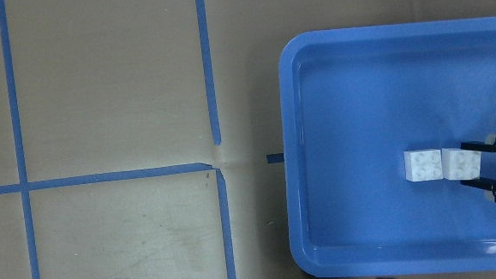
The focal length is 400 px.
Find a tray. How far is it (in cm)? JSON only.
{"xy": [299, 192], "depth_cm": 43.0}
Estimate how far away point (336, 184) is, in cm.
45.7
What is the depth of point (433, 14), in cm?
44.4
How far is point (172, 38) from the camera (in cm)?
46.7
